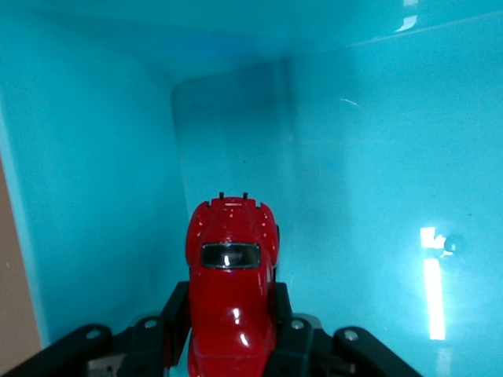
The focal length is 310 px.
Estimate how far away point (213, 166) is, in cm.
20.1
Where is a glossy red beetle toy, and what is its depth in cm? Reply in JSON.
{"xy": [230, 291], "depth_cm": 12.5}
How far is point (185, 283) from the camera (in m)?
0.152
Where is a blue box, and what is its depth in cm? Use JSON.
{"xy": [94, 173], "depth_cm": 13.9}
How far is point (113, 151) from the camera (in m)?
0.150
